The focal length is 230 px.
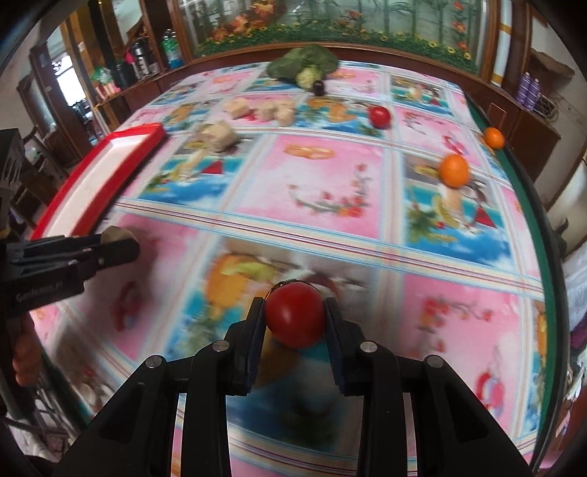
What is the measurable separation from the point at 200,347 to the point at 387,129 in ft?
0.999

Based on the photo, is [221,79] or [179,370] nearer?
[179,370]

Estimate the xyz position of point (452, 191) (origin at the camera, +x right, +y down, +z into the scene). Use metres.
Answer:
(0.162, -0.054, 0.181)

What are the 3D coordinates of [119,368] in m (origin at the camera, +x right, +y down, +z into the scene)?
(-0.134, 0.096, 0.116)

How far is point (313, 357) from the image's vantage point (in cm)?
12.1

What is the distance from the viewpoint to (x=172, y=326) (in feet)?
0.451

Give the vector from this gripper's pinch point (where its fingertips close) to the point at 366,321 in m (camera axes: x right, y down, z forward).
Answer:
(0.046, 0.011, 0.001)

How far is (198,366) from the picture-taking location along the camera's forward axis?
6.2cm

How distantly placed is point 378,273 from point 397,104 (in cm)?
31.1

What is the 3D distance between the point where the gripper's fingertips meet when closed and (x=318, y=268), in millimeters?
36

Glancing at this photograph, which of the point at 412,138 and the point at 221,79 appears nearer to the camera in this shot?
the point at 412,138

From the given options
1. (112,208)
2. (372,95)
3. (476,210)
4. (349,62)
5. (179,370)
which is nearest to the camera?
(179,370)

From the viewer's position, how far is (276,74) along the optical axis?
0.351 meters

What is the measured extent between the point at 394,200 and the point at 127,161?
31.8 cm

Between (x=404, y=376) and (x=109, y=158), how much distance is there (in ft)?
1.650

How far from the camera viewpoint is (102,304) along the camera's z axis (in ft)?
0.487

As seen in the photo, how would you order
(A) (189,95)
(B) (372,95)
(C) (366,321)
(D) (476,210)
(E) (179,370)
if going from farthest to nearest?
(A) (189,95) > (B) (372,95) > (D) (476,210) > (C) (366,321) > (E) (179,370)

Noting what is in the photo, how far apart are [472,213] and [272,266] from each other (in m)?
0.194

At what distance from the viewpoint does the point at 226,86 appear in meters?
0.402

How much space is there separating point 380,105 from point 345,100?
0.187 ft

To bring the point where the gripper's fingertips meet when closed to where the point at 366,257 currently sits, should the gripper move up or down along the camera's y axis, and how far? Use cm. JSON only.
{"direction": "up", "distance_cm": 2.8}

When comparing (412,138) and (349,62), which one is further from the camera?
(349,62)

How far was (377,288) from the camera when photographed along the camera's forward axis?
14.1 centimetres

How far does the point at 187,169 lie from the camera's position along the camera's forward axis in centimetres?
23.3

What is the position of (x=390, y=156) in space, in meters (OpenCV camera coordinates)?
(0.106, -0.094, 0.212)

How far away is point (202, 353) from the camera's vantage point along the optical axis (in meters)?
0.069

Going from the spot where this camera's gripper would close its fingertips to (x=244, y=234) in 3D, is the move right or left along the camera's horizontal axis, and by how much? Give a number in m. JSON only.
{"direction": "left", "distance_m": 0.038}
